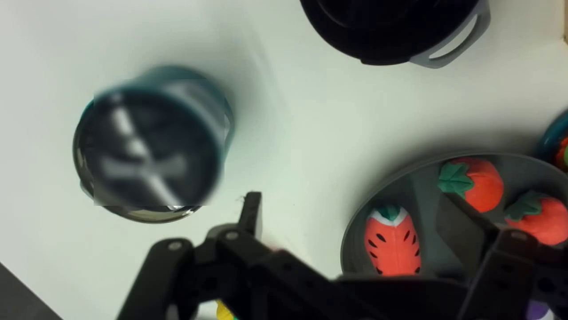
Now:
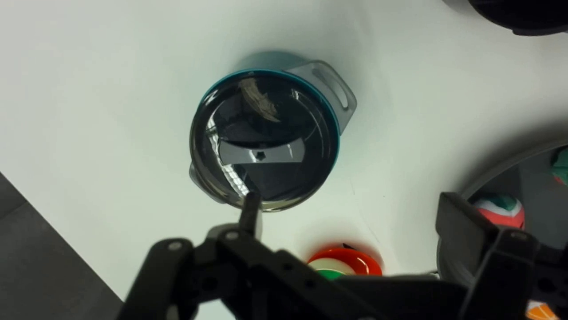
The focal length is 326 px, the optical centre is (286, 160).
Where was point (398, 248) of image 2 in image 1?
[311, 253]
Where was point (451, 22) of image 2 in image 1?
hidden
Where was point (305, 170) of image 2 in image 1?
[192, 182]
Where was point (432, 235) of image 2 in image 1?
[338, 242]
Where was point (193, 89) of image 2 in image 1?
hidden
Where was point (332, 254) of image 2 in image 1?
hidden
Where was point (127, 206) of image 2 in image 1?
[42, 213]
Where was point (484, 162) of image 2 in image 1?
[380, 173]
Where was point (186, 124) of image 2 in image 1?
hidden
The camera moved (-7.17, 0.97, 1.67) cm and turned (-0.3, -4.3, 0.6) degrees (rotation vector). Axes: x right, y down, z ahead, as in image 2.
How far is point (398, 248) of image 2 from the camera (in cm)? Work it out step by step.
In image 1: (311, 253)
Lens distortion: small
Without the rotation = (311, 253) rotated by (0.3, 4.3, -0.6) degrees = (337, 252)
Parallax in x = 337 - 398 = -61 px
Pixels from centre = 337 - 286 = 51 px
Depth = (focal length * move right - pixels from centre * move ahead) / parallax = (326 * (-7.17) - 51 * 1.67) / (-61) = (-2337.42 - 85.17) / (-61) = -2422.59 / (-61) = 39.7 cm
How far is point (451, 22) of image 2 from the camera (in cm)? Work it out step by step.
In image 1: hidden, so can't triangulate
Estimated depth ≈ 27.3 cm
